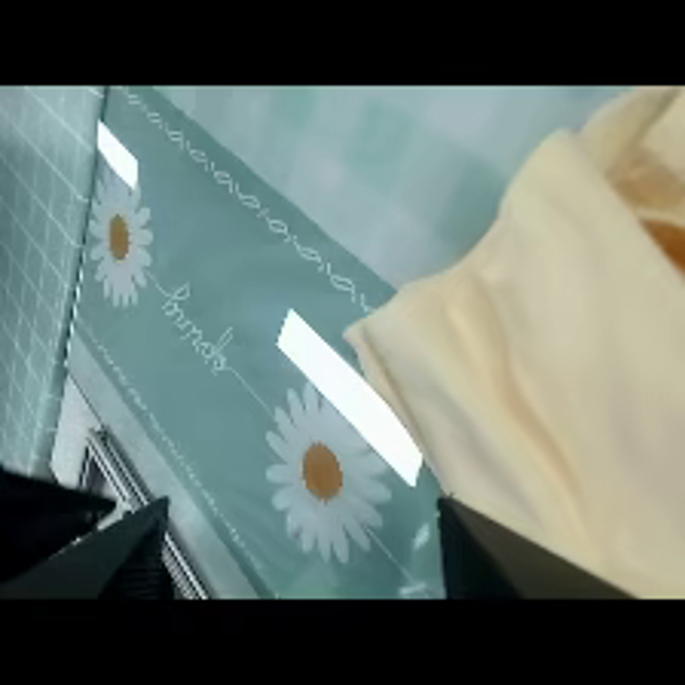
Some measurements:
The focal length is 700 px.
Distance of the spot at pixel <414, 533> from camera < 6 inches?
no
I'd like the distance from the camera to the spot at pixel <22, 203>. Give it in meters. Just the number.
0.80
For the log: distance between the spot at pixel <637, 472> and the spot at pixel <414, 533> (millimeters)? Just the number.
139
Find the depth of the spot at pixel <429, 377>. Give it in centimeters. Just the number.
35
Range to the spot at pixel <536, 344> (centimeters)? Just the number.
31
